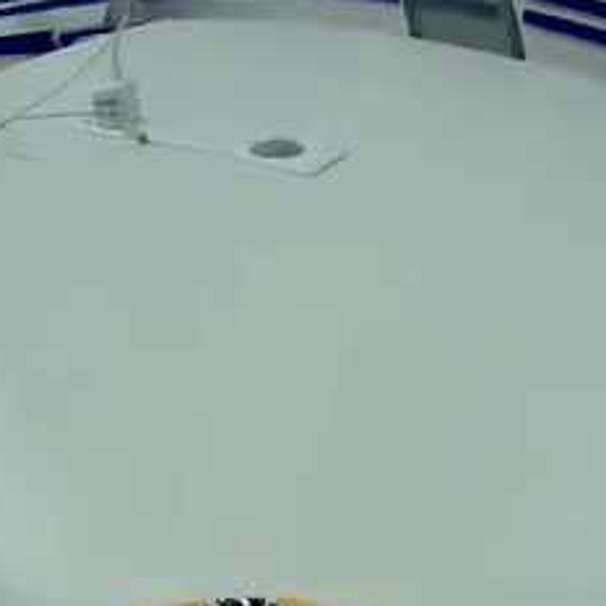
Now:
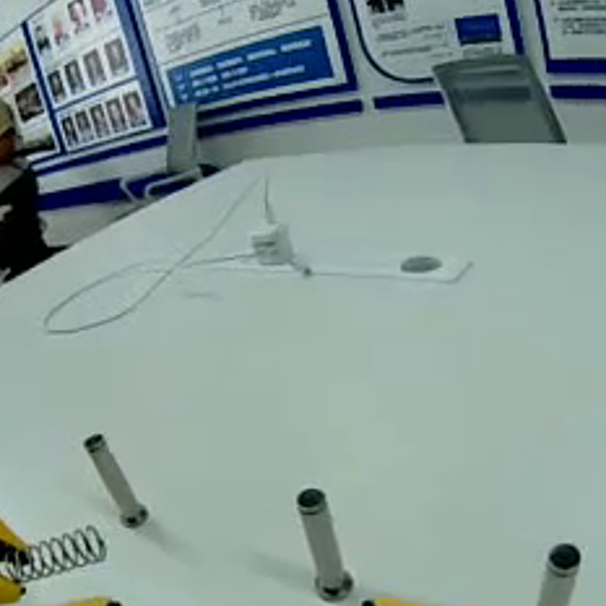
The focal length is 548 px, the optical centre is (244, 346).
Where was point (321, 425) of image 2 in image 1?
[43, 347]
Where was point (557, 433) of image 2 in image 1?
[355, 431]
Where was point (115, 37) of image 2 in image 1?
out of view
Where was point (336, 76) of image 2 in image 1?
out of view
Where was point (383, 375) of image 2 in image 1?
[153, 288]
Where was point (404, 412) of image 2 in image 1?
[150, 348]
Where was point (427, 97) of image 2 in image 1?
out of view
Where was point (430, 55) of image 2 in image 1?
out of view
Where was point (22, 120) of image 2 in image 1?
out of view
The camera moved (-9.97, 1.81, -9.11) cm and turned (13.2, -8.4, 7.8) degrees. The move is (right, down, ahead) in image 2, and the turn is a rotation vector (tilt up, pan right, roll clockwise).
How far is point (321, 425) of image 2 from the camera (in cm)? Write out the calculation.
Same point in image 1: (43, 347)
Lens distortion: too large to triangulate
Depth ≈ 33.4 cm
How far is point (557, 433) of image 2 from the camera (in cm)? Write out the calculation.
Same point in image 1: (355, 431)
Lens distortion: too large to triangulate
Depth ≈ 26.5 cm
